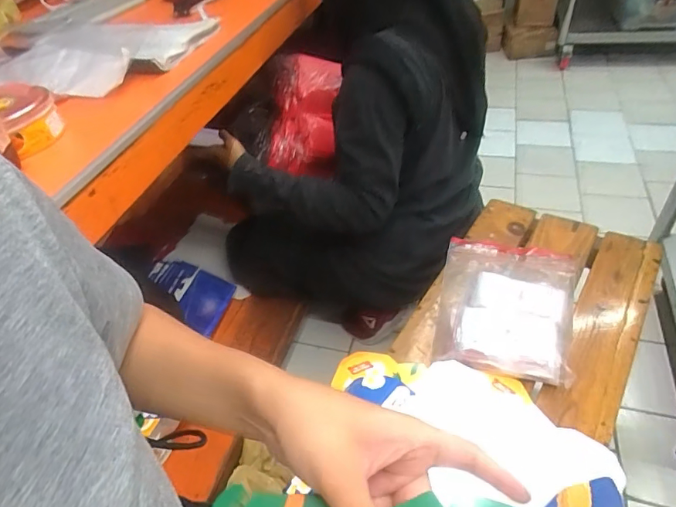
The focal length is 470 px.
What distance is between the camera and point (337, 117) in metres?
1.011

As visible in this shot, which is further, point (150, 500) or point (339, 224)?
point (339, 224)

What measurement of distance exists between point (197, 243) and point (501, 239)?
916mm

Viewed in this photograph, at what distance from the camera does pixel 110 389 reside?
211mm

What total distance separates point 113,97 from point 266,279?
26.65 inches

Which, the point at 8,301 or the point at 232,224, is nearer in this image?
the point at 8,301

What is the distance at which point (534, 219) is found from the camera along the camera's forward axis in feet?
2.928

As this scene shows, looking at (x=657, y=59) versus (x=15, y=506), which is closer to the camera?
(x=15, y=506)

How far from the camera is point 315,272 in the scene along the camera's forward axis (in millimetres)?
1123

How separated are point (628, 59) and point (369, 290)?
7.052 feet

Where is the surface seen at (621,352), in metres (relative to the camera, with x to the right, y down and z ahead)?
(0.394, 0.137, 0.678)

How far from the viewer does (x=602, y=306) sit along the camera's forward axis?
739 millimetres

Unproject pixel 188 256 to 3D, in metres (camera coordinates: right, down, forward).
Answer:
(-0.465, 0.008, 1.415)

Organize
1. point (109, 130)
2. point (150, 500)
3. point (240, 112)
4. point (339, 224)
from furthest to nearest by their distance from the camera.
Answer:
point (240, 112) > point (339, 224) > point (109, 130) > point (150, 500)

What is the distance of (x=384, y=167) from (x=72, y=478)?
0.652 metres

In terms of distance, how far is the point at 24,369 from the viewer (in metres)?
0.176

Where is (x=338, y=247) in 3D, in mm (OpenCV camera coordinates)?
(1, -13, 1044)

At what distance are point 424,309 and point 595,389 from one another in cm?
25.0

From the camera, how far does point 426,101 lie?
2.653ft

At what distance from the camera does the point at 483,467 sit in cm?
25.7

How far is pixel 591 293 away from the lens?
75.9 cm

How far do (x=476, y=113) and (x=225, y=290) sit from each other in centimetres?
75.8

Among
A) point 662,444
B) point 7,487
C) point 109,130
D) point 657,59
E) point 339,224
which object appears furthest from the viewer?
point 657,59
